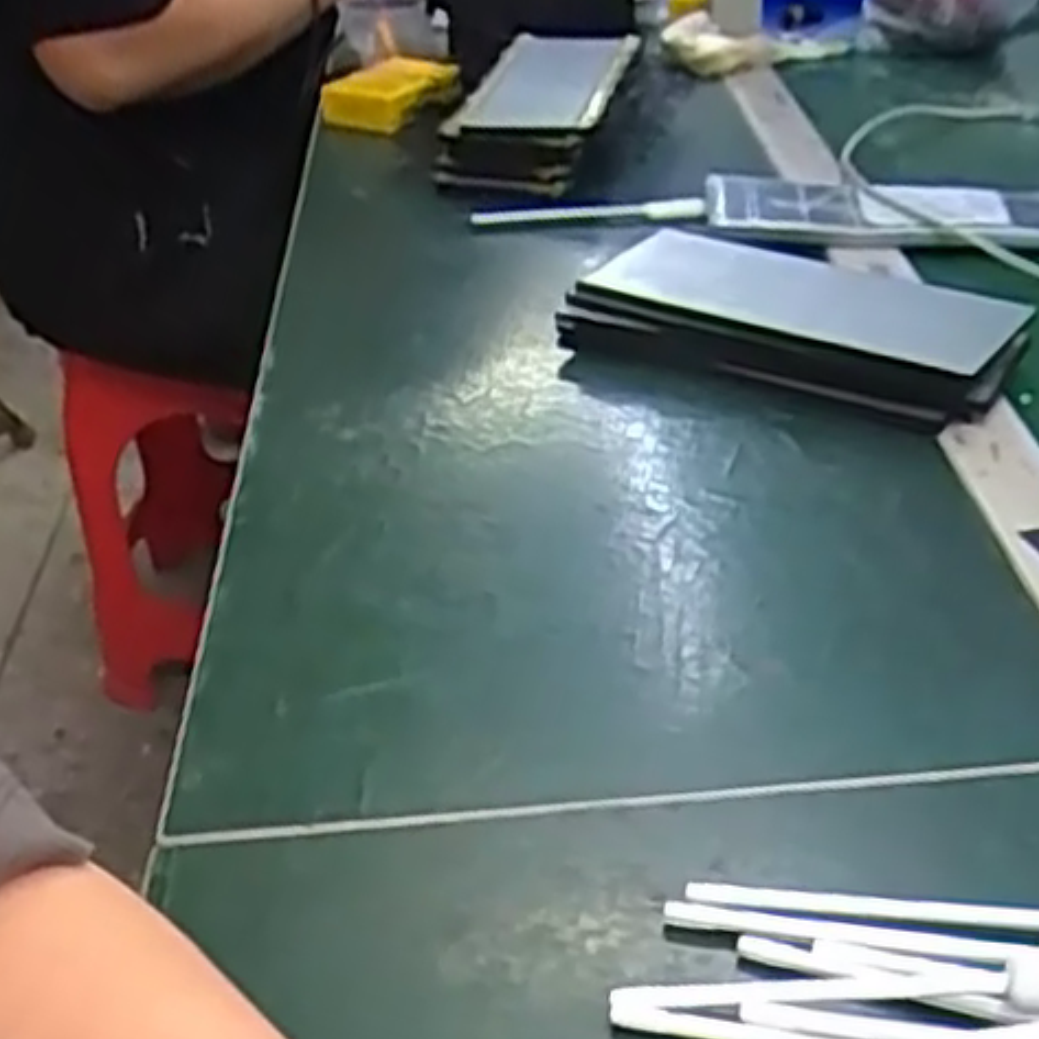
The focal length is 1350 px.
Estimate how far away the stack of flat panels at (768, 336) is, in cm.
64.6
